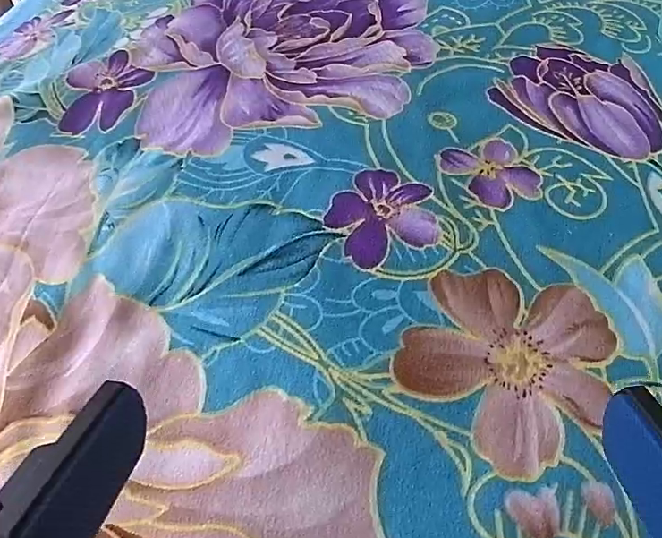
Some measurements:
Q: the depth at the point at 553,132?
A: 233mm or so.
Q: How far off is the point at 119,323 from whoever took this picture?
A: I'd say 206mm.
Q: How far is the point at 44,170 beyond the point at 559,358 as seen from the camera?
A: Close to 100mm.
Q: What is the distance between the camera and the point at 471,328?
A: Looks like 181mm.
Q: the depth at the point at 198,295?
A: Roughly 207mm.
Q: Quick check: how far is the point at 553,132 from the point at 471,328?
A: ~112mm
